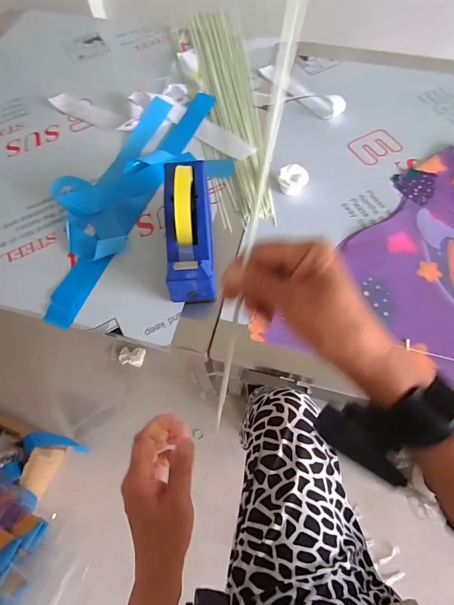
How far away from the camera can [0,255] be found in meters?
0.577

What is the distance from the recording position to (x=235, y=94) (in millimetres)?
731

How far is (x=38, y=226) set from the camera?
0.605 metres

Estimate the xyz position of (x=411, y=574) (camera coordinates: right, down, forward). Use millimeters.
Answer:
(395, 581, 727)

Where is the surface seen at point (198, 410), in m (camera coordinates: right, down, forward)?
(-0.075, 0.283, 0.891)

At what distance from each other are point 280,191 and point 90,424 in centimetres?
75.3

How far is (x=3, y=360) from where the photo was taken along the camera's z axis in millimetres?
1045

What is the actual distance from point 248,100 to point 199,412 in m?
0.747

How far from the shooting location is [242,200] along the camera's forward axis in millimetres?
609

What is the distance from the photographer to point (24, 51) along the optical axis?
2.632 feet

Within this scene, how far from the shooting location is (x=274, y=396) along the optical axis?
0.456 meters

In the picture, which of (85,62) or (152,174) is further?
(85,62)

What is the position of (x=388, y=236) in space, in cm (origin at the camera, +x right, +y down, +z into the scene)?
(27.2, -11.2, 57.2)

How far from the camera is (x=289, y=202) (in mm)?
606

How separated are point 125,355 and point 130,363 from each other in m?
0.028

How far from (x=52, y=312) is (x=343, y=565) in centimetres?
50.1

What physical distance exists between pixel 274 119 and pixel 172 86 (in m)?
0.668

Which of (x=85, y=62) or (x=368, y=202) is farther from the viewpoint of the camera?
(x=85, y=62)

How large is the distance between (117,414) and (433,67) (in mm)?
1118

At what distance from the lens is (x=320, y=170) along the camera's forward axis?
62.5 centimetres
